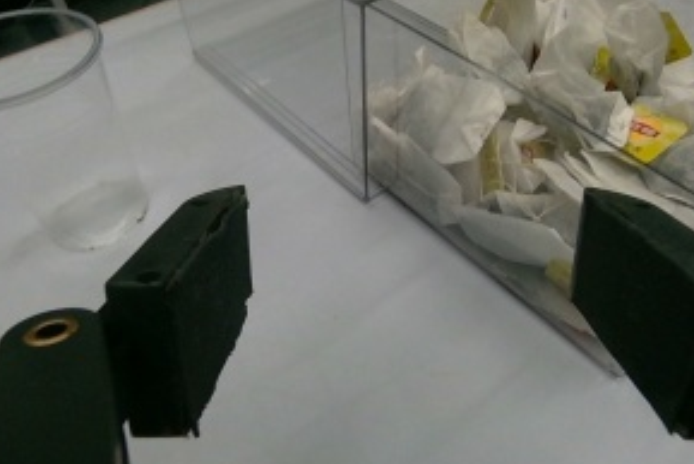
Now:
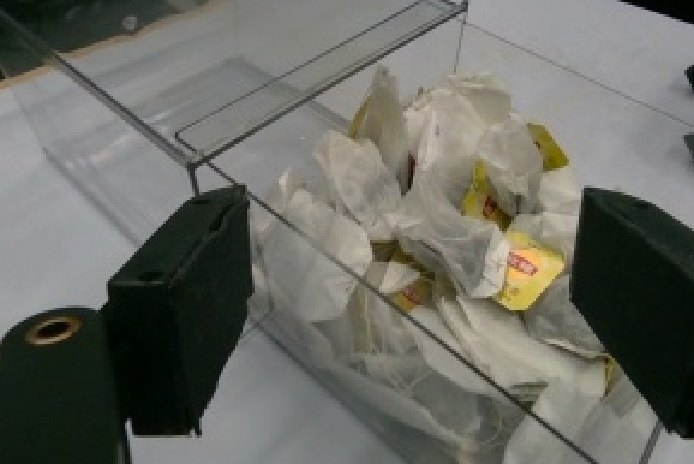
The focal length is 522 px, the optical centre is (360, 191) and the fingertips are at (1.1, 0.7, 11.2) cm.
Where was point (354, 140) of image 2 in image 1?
[484, 24]
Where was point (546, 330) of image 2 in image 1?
[665, 187]
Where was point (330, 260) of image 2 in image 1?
[465, 114]
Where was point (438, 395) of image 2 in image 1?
[563, 226]
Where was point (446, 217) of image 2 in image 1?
[576, 77]
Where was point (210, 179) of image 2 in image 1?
[377, 20]
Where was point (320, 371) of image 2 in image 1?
[445, 226]
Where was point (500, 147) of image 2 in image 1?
[628, 24]
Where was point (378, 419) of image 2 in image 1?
[498, 265]
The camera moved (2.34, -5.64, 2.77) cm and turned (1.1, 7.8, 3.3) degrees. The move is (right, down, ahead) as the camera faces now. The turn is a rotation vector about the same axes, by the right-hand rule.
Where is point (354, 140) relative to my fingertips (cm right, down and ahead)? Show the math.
Match in image 1: (484, 24)
Lens distortion: small
Corrected for the turn = (484, 24) rotated by (-1.1, -7.8, -3.3) degrees = (401, 34)
Shift in y = 34 - 140 = -106 px
Pixels from centre = 34 - 191 = -157 px
Depth = (focal length * move down - pixels from centre * move ahead) / shift = (522 * (-5.64) - (-157) * 2.77) / (-106) = (-2944.08 - (-434.89)) / (-106) = -2509.19 / (-106) = 23.7 cm
Right of the camera = (x - centre x) * depth / focal length = (354 - 360) * 23.7 / 522 = -0.3 cm
Down from the camera = (y - centre y) * depth / focal length = (140 - 191) * 23.7 / 522 = -2.3 cm
From the fingertips = (right, down, depth) - fingertips = (-0.3, -2.3, 23.7) - (1.1, 0.7, 11.2) = (-1.4, -3.0, 12.5) cm
Would closing now pinch that exact spot? no
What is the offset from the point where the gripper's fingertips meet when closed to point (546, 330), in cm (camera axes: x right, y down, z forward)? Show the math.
Match in image 1: (665, 187)
Lens distortion: small
Corrected for the turn = (665, 187) rotated by (-1.1, -7.8, -3.3) degrees = (576, 183)
Shift in y = 183 - 330 = -147 px
Pixels from centre = 183 - 191 = -8 px
Depth = (focal length * move down - pixels from centre * move ahead) / shift = (522 * (-5.64) - (-8) * 2.77) / (-147) = (-2944.08 - (-22.16)) / (-147) = -2921.92 / (-147) = 19.9 cm
Right of the camera = (x - centre x) * depth / focal length = (546 - 360) * 19.9 / 522 = 7.1 cm
Down from the camera = (y - centre y) * depth / focal length = (330 - 191) * 19.9 / 522 = 5.3 cm
From the fingertips = (right, down, depth) - fingertips = (7.1, 5.3, 19.9) - (1.1, 0.7, 11.2) = (6.0, 4.6, 8.7) cm
Would closing now pinch that exact spot? no
